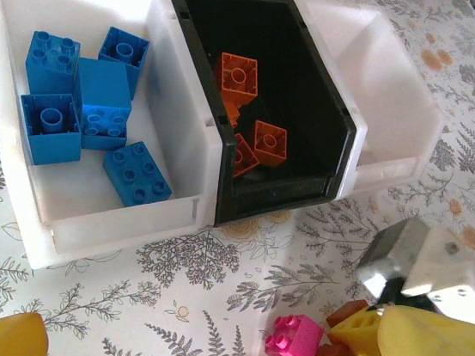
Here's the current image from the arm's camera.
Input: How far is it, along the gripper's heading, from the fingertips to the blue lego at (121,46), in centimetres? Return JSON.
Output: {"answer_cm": 21.3}
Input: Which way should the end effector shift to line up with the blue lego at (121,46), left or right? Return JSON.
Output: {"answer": "left"}
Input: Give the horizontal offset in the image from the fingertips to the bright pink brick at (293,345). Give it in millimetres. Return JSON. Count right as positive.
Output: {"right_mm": 58}
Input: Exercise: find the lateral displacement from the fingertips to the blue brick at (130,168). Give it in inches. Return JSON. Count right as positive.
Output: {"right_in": -2.2}
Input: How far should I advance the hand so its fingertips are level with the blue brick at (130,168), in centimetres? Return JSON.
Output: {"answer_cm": 15.8}
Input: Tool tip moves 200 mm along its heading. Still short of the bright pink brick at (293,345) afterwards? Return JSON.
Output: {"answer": false}
